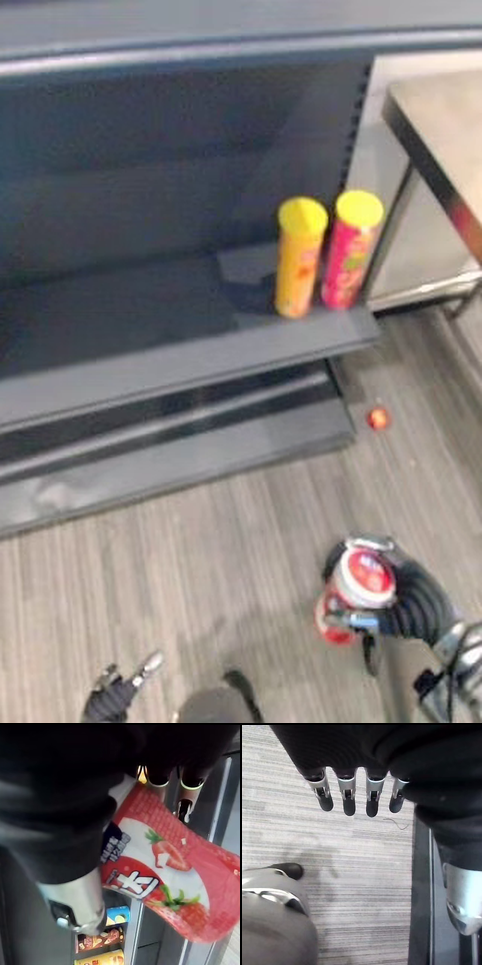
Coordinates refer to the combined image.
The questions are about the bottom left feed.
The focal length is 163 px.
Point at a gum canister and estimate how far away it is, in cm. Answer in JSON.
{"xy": [175, 873], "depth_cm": 8.6}
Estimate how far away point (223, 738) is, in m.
0.070
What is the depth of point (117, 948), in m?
0.731
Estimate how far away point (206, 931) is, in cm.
9.1
